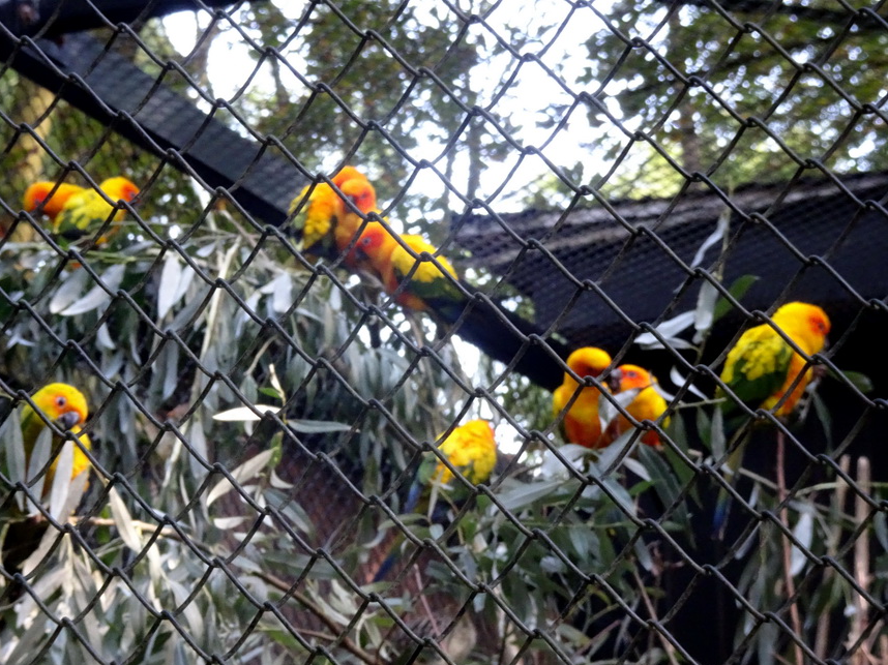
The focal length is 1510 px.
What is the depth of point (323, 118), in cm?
175.1
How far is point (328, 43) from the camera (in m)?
1.687
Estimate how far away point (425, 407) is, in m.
1.748
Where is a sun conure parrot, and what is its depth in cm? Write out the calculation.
Pixel: (767, 381)
Edges: (714, 533), (801, 304)
Span in the image = √((801 - 714)² + (533 - 304)²) = 245 px
Real span ≈ 27.0 cm
Depth = focal length · real span / span in the image = 1510 · 27.0 / 245 = 166.4 cm
